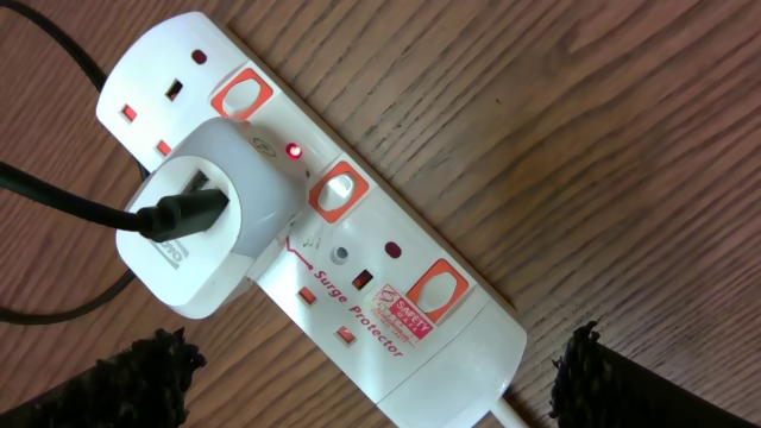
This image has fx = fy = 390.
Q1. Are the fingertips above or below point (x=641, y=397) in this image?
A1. In the image, the fingertips are above point (x=641, y=397).

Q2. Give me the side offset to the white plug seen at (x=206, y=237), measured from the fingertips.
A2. Close to 56 mm to the left.

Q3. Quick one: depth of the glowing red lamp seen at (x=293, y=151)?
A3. It's about 151 mm away.

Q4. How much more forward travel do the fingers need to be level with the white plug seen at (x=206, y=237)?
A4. About 38 mm.

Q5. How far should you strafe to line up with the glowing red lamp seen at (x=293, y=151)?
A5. 33 mm to the left, roughly.

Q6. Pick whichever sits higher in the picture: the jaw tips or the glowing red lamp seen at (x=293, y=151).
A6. In the picture, the glowing red lamp seen at (x=293, y=151) appears higher than the jaw tips.

